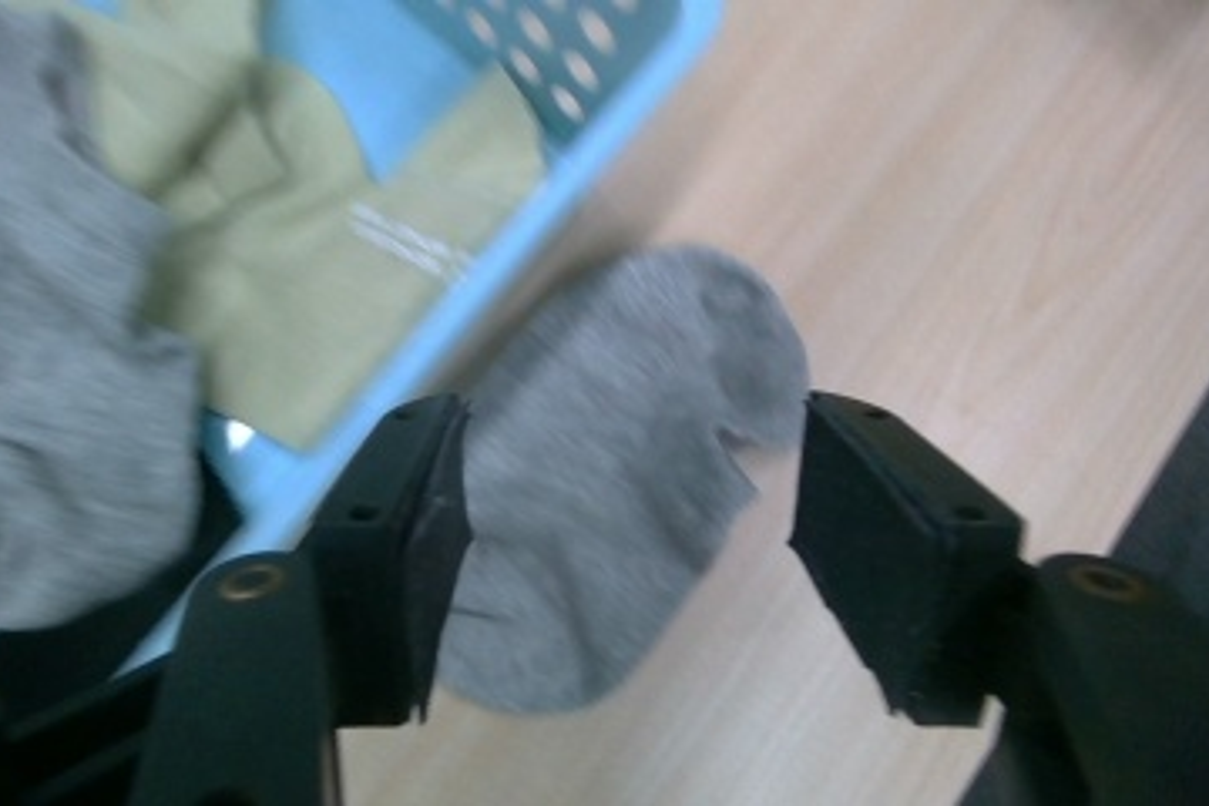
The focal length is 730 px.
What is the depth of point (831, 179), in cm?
23.4
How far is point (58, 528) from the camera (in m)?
0.163
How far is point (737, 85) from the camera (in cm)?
23.0
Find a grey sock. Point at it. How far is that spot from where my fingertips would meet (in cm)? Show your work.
Where the fingertips would meet: at (623, 451), depth ≈ 11.4 cm
Grey sock: at (653, 371), depth ≈ 21.0 cm
Forward = object depth − fingertip depth = 21.0 − 11.4 = 9.6 cm
Right of the fingertips ≈ 1.7 cm
Down from the fingertips ≈ -1.7 cm
Straight-line distance = √(forward² + right² + down²) = √(9.6² + 1.7² + (-1.7)²) = 9.9 cm
